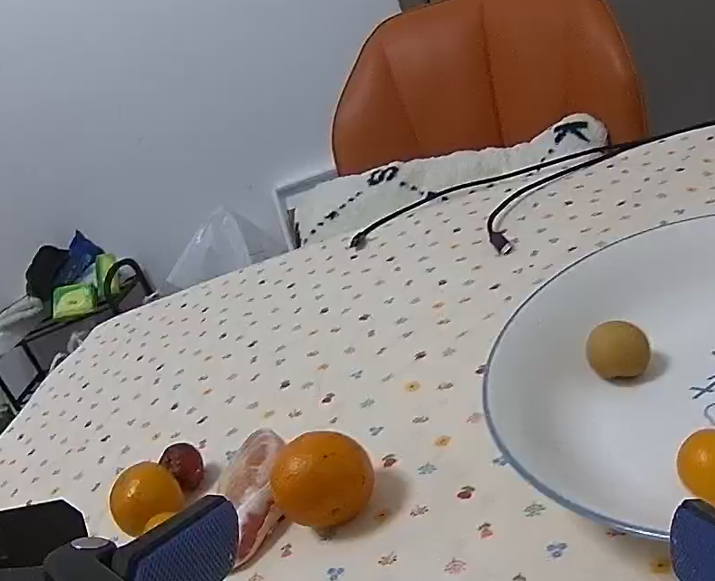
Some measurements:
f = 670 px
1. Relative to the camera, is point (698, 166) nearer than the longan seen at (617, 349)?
No
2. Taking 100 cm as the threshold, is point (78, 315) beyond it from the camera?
Yes
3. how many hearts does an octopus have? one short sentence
An octopus has three hearts.
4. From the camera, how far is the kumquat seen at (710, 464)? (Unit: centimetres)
Around 19.4 cm
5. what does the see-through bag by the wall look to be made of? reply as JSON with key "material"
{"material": "plastic"}
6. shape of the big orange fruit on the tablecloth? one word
Round
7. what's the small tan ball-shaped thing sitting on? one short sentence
It's sitting on the white plate with the blue rim.
